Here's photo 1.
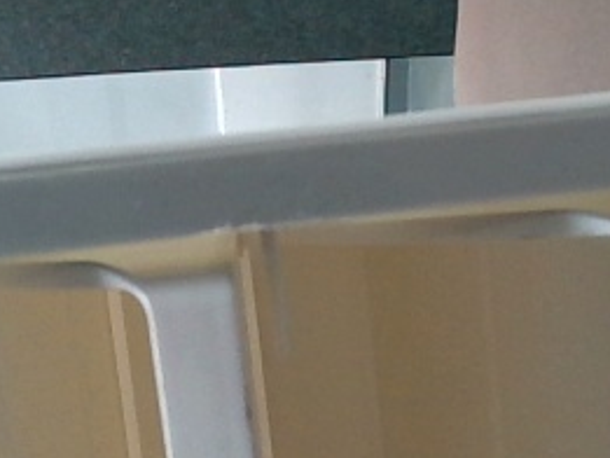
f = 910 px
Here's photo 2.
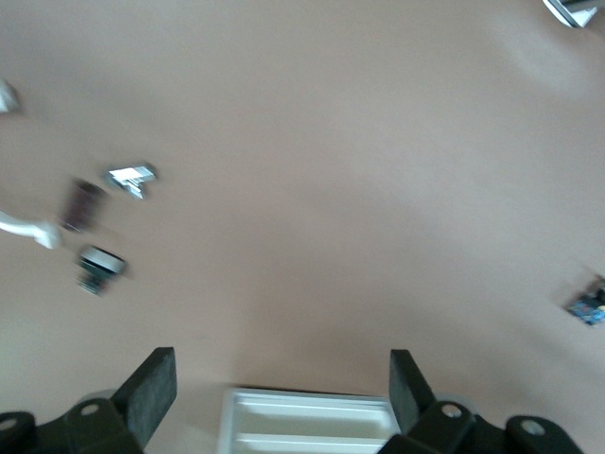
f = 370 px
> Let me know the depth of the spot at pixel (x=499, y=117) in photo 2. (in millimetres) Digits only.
496
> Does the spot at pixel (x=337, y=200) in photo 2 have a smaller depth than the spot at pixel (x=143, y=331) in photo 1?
No
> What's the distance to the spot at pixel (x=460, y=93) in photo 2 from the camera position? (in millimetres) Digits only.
479
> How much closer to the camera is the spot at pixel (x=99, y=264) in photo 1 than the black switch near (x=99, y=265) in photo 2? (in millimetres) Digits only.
368
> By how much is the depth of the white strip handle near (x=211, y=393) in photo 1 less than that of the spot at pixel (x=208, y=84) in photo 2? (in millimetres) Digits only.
329
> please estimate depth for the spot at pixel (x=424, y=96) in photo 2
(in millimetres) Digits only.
476
